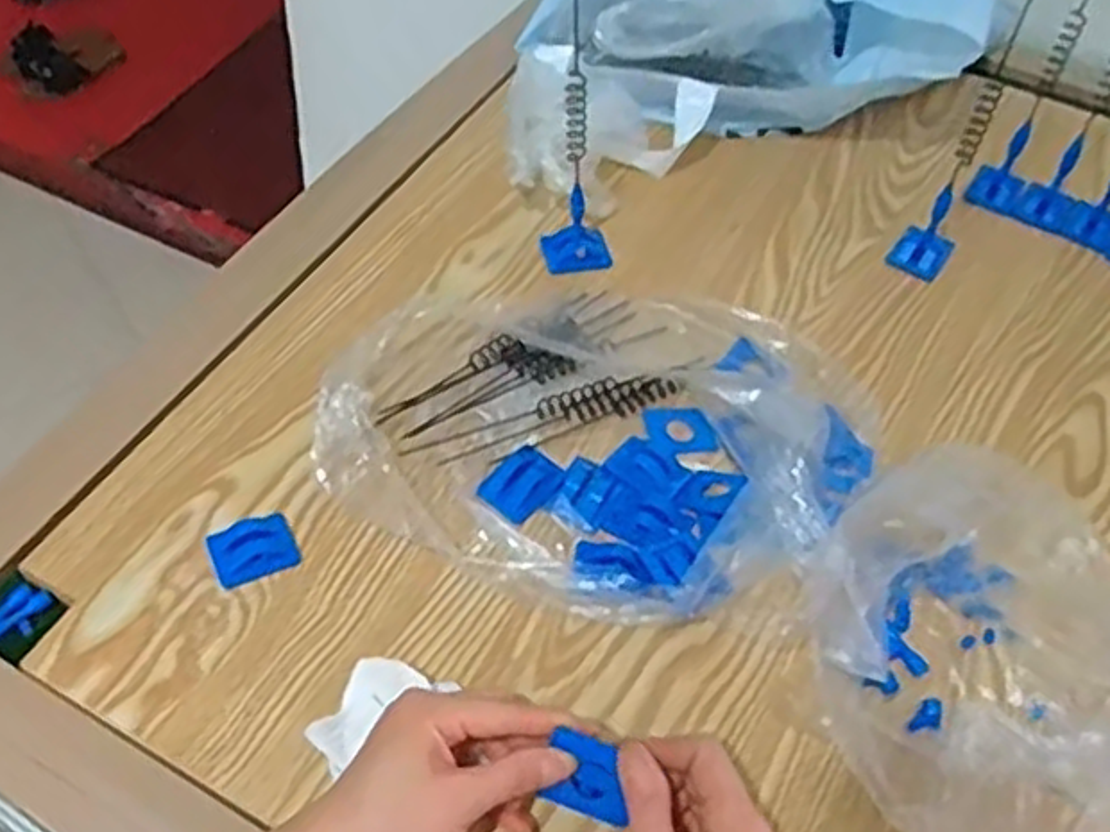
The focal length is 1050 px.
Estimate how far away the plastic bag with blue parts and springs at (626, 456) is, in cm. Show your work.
Edges: (315, 417), (871, 478)
Real size ~ 31.6 cm
Size in the image = sqrt((871 - 315)**2 + (478 - 417)**2) = 559 px
Depth = focal length * real size / size in the image = 1050 * 31.6 / 559 = 59.4 cm
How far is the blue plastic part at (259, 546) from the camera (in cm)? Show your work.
Edges: (210, 565), (294, 533)
Real size ~ 4.8 cm
Size in the image = sqrt((294 - 210)**2 + (565 - 533)**2) = 90 px
Depth = focal length * real size / size in the image = 1050 * 4.8 / 90 = 56.0 cm
